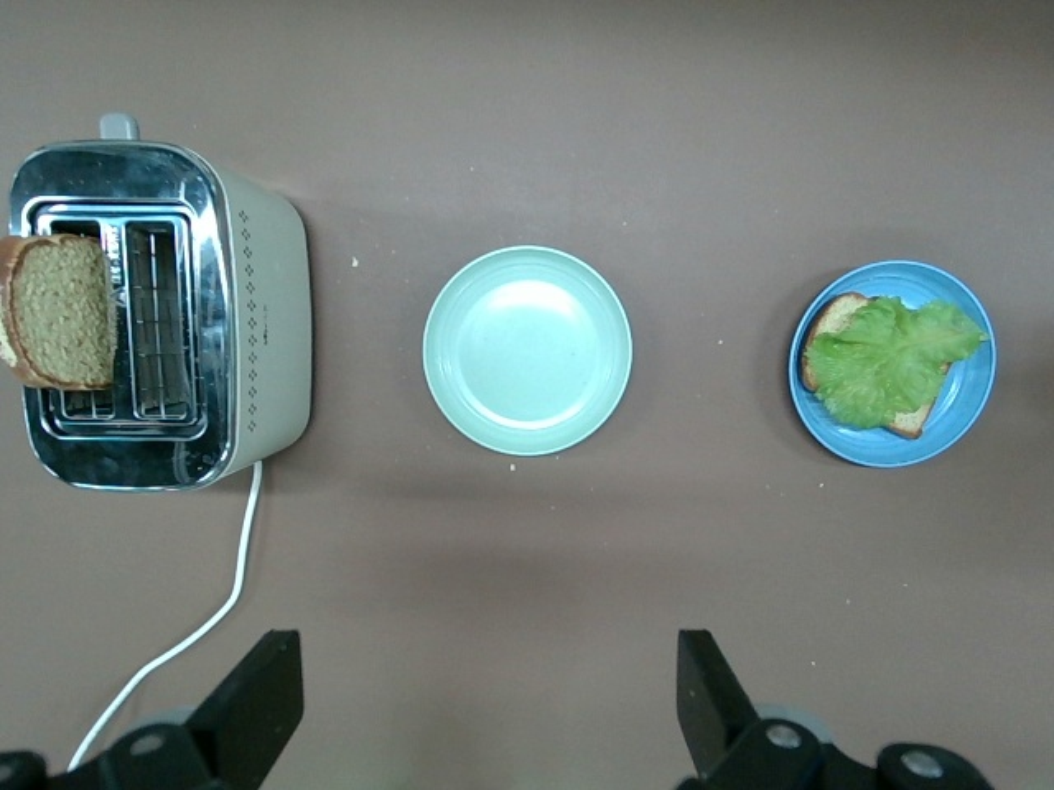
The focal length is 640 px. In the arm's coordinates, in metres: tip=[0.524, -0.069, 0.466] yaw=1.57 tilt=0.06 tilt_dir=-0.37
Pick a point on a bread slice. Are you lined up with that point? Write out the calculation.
Bread slice: pixel (56, 305)
Spot straight below the gripper: (532, 396)
Gap right in the image: about -0.317 m
Gap up in the image: about 0.094 m
Image right, in the arm's axes = (cos(yaw), sin(yaw)) = (cos(1.57), sin(1.57)) = (0.001, 1.000)
Image up, in the arm's axes = (-sin(yaw), cos(yaw)) = (-1.000, 0.001)
Move = gap right * image right + gap up * image up = -0.317 * (0.001, 1.000) + 0.094 * (-1.000, 0.001) = (-0.094, -0.317) m
Target = tip + move = (0.524, -0.069) + (-0.094, -0.317) = (0.430, -0.386) m
Distance to move = sqrt((-0.094)^2 + (-0.317)^2) = 0.331 m
Lined up (within 0.02 m)? 0.331 >= 0.02, so no
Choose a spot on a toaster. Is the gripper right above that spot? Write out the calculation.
Toaster: pixel (203, 247)
Spot straight below the gripper: (532, 396)
Gap right in the image: about -0.224 m
Gap up in the image: about 0.132 m
Image right, in the arm's axes = (cos(yaw), sin(yaw)) = (cos(1.57), sin(1.57)) = (0.001, 1.000)
Image up, in the arm's axes = (-sin(yaw), cos(yaw)) = (-1.000, 0.001)
Move = gap right * image right + gap up * image up = -0.224 * (0.001, 1.000) + 0.132 * (-1.000, 0.001) = (-0.132, -0.224) m
Target = tip + move = (0.524, -0.069) + (-0.132, -0.224) = (0.392, -0.293) m
Distance to move = sqrt((-0.132)^2 + (-0.224)^2) = 0.260 m
Lined up (within 0.02 m)? 0.260 >= 0.02, so no
